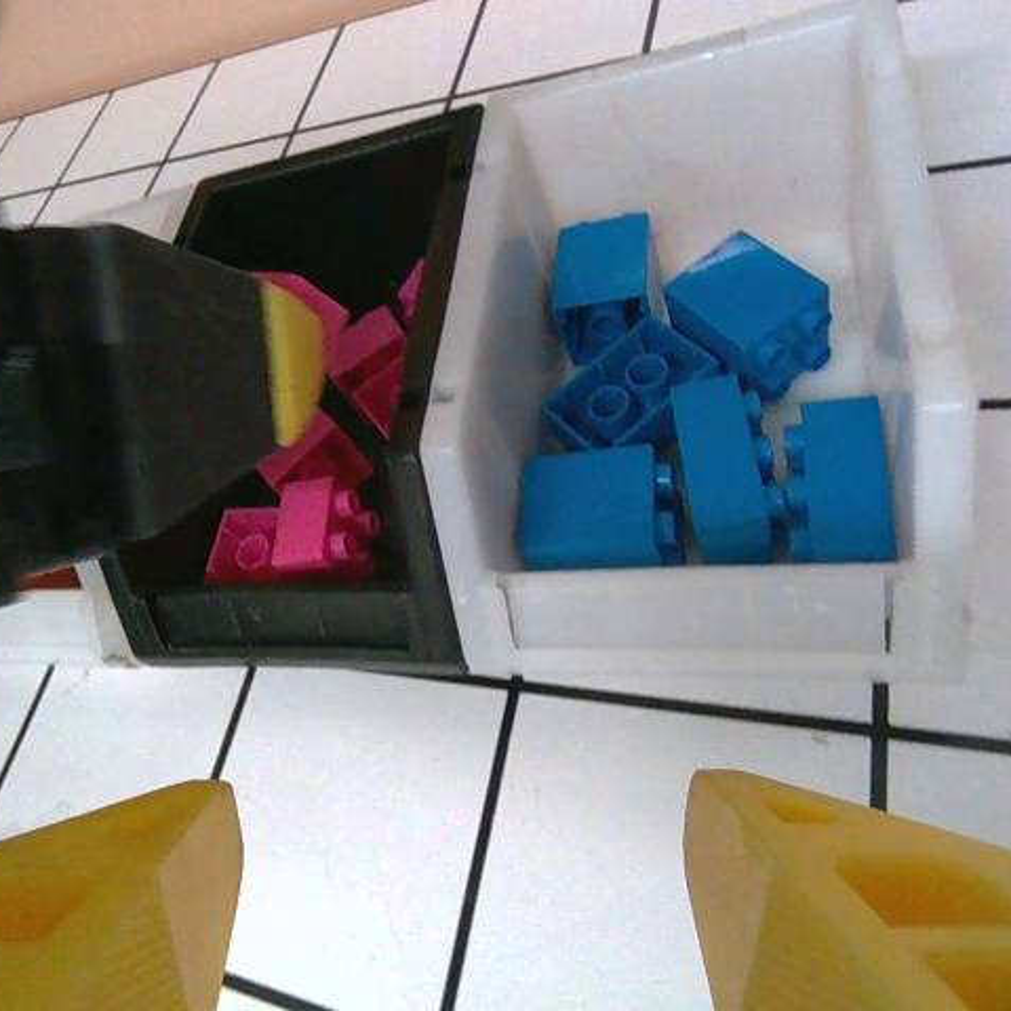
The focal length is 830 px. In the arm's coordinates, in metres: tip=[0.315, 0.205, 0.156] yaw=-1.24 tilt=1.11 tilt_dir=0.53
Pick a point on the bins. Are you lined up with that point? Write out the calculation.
Bins: at (694, 611)
Where the gripper would land if lowered straight down: (682, 961)
Gap right in the picture ≈ 0.022 m
Gap up in the picture ≈ 0.072 m
Picture right, in the arm's axes = (cos(yaw), sin(yaw)) = (cos(-1.24), sin(-1.24)) = (0.325, -0.946)
Picture up, in the arm's axes = (-sin(yaw), cos(yaw)) = (0.946, 0.325)
Move = gap right · picture right + gap up · picture up = 0.022 · (0.325, -0.946) + 0.072 · (0.946, 0.325) = (0.075, 0.003) m
Target = tip + move = (0.315, 0.205) + (0.075, 0.003) = (0.390, 0.208) m
Length of the move = √(0.075² + 0.003²) = 0.075 m
Lined up (within 0.02 m)? 0.075 ≥ 0.02, so no
